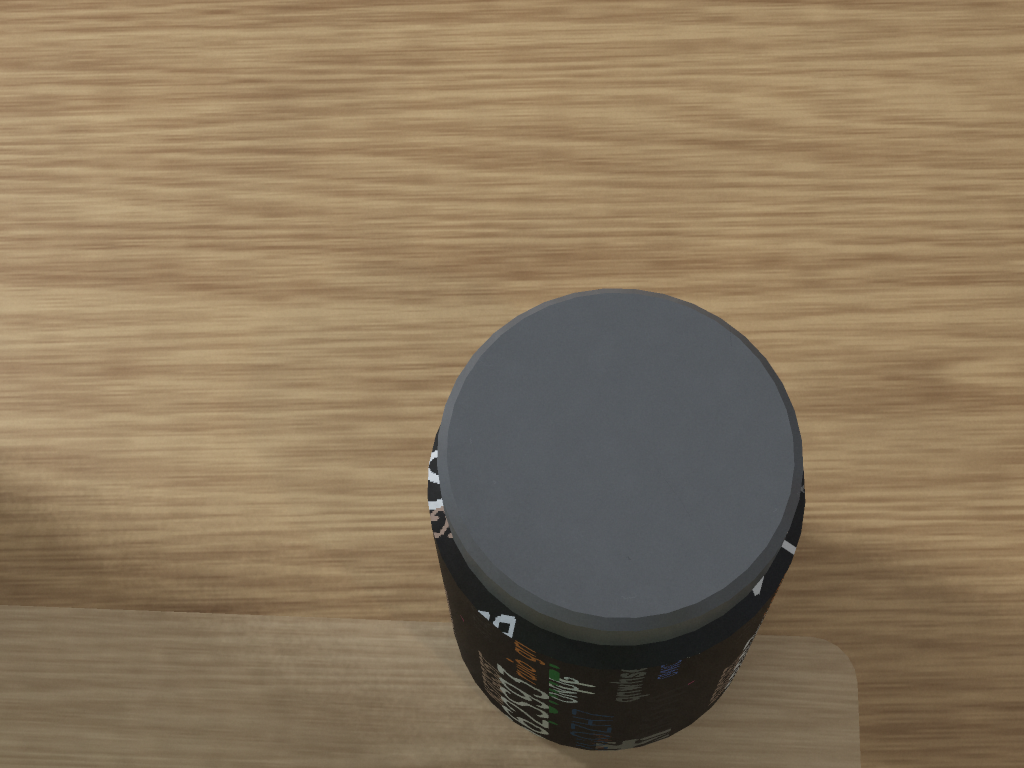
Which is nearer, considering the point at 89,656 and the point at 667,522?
the point at 667,522

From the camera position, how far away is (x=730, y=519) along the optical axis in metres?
0.300

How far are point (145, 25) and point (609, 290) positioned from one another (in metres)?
0.227

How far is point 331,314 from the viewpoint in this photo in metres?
0.444

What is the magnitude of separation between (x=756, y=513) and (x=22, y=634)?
0.207m

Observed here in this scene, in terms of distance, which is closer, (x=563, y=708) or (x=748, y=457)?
(x=748, y=457)

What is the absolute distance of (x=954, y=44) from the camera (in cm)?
47.5

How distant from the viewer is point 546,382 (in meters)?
0.311

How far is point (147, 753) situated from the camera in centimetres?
39.7

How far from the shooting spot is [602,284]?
1.462ft

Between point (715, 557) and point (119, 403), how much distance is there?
0.201m

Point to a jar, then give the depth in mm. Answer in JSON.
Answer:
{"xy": [613, 513], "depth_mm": 301}

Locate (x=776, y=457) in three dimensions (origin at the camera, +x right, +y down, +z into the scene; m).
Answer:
(0.050, 0.014, 0.304)

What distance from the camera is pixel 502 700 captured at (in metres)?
0.379

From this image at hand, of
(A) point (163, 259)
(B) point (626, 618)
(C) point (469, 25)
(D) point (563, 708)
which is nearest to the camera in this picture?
(B) point (626, 618)

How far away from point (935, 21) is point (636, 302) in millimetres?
211

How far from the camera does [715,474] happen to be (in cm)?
30.3

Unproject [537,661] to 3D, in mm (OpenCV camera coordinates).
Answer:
(5, 55, 318)
